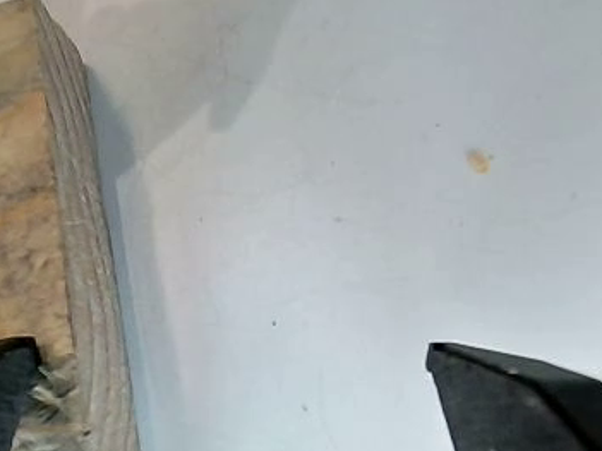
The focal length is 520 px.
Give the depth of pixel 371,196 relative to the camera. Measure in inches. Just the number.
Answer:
5.2
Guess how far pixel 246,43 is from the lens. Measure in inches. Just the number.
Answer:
5.7
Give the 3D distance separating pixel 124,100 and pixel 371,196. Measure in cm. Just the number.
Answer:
7.1
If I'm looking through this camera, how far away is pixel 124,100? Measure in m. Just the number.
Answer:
0.144
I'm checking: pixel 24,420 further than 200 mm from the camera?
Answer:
no
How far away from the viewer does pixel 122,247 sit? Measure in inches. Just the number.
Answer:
5.2
